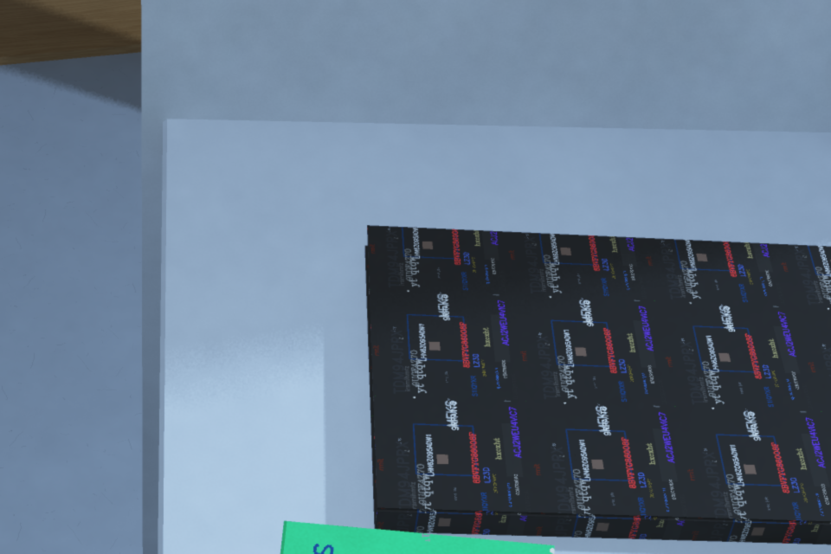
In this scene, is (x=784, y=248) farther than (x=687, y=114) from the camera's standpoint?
No

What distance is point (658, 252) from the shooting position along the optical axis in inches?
32.32

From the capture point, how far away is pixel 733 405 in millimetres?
757

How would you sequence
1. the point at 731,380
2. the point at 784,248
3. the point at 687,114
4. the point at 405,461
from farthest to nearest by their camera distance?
1. the point at 687,114
2. the point at 784,248
3. the point at 731,380
4. the point at 405,461

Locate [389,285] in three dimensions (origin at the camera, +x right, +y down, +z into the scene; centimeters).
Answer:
(-1.1, 0.4, 78.8)

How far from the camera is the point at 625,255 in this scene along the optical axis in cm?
81.7

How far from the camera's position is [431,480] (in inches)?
28.02

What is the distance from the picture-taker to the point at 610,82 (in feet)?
2.90

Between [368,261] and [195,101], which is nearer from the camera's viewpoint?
[368,261]

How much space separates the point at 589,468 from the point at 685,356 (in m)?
0.08

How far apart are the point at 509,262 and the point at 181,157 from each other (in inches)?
6.49

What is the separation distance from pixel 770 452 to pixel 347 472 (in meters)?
0.17

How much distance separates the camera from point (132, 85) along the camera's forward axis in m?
2.00

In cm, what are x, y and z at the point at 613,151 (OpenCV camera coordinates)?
(9.5, -6.0, 89.0)

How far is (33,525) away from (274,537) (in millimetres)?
908

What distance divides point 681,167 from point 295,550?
48.1cm

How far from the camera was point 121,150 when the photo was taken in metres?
1.92

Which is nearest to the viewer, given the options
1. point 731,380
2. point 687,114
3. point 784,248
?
point 731,380

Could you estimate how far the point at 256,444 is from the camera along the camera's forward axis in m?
0.73

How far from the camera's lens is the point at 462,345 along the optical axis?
2.514 ft

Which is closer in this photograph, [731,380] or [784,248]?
[731,380]

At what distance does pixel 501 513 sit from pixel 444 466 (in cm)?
3.0

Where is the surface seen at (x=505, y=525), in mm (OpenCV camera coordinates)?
(35, 96, 709)
